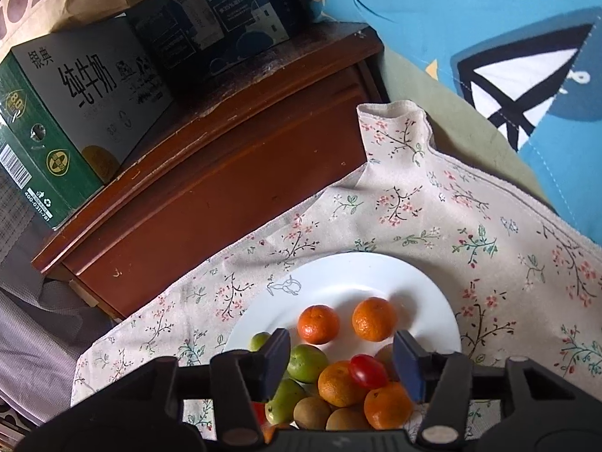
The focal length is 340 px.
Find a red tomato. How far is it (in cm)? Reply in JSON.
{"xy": [368, 371], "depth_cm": 20.3}
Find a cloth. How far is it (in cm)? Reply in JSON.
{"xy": [527, 287], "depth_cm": 22.9}
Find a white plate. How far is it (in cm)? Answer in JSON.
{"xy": [340, 280], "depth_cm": 30.1}
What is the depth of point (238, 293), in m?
0.352
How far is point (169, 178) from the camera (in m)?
0.322
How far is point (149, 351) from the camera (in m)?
0.356
